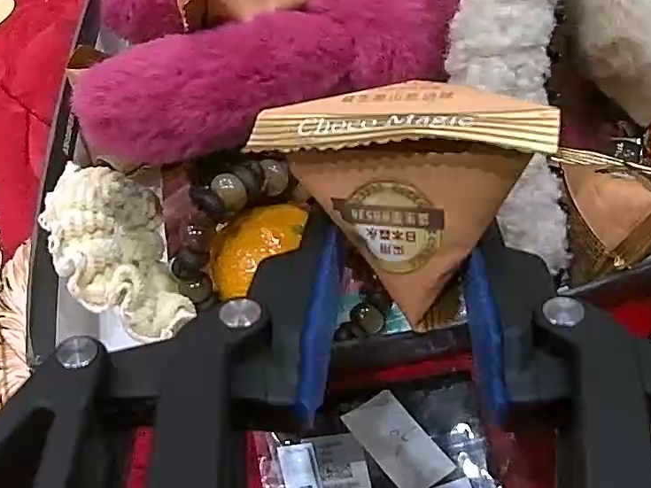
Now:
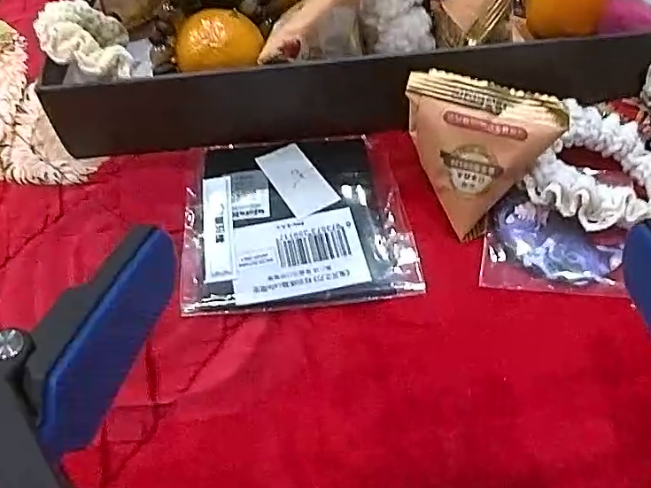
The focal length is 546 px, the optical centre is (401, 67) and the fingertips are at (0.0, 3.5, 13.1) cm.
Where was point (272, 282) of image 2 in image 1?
out of view
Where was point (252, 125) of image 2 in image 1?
[336, 379]
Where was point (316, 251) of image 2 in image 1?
out of view
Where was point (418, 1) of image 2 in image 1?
[555, 201]
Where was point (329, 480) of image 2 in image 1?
out of view
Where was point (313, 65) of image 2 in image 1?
[439, 330]
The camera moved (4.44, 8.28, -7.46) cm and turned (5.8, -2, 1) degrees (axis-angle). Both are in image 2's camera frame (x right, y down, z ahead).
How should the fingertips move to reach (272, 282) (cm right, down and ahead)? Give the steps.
Match in image 1: out of view, so can't triangulate
Depth by eye: about 16.2 cm
Right of the camera: about -4.2 cm
Down from the camera: about 6.9 cm
Offset = (right, down, depth) - fingertips = (-4.2, 6.9, 16.2) - (0.0, 3.5, 13.1) = (-4.2, 3.4, 3.1) cm
Between the fingers? no
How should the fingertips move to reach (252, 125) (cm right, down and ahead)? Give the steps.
Match in image 1: (336, 379)
Lens distortion: too large to triangulate
Depth by eye: about 20.7 cm
Right of the camera: about -5.8 cm
Down from the camera: about 2.3 cm
Offset = (right, down, depth) - fingertips = (-5.8, 2.3, 20.7) - (0.0, 3.5, 13.1) = (-5.8, -1.2, 7.6) cm
Between the fingers? no
